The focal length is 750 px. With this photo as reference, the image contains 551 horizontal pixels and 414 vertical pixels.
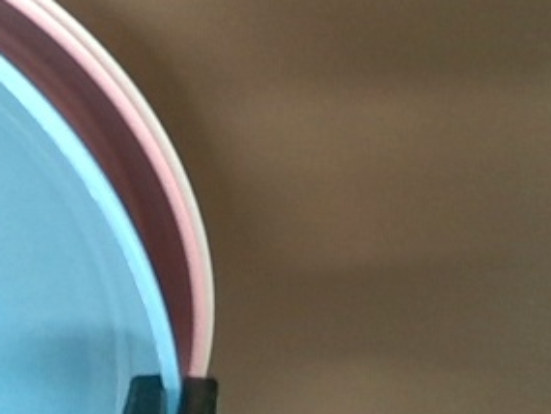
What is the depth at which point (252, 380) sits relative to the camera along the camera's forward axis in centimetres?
23.1

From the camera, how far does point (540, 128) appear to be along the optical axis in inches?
7.87

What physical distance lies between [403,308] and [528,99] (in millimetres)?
68

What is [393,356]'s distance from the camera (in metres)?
0.227

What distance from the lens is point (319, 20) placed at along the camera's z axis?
190mm

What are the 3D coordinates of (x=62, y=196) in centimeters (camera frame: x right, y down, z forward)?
(-4.4, -0.2, 15.2)

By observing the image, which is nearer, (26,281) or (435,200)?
(26,281)

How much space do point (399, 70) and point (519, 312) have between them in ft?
0.261

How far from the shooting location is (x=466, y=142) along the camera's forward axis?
0.202m

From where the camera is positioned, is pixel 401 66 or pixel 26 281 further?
pixel 401 66

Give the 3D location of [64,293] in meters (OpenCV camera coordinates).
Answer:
(-0.046, 0.018, 0.161)

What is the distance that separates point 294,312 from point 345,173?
4.5 centimetres

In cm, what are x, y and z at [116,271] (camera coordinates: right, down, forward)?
(-3.3, 1.3, 15.6)

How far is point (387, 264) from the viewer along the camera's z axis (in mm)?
216

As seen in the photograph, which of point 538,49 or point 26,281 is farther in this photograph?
point 538,49

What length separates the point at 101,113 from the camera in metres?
0.160

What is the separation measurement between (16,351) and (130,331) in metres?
0.028

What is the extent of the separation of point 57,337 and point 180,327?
0.028 metres

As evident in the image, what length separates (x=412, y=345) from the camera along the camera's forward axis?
0.741ft

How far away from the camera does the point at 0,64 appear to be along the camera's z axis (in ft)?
0.433

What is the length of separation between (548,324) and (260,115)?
10.3cm
